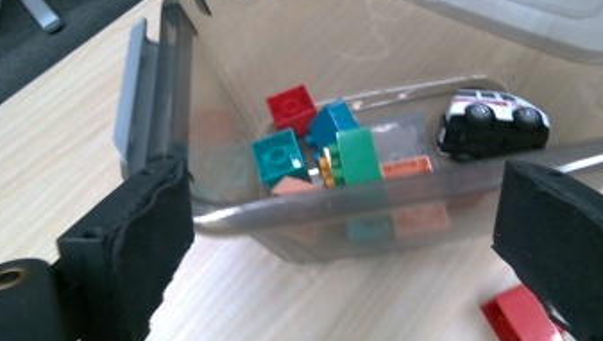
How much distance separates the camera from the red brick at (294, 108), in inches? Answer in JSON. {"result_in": 11.5}
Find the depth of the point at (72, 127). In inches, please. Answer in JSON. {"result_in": 13.7}
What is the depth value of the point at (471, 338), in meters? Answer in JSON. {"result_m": 0.222}
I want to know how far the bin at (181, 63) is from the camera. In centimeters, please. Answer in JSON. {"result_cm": 19.0}
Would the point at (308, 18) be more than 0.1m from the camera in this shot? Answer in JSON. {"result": true}
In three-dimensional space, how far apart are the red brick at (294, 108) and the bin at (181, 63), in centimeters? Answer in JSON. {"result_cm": 11.5}
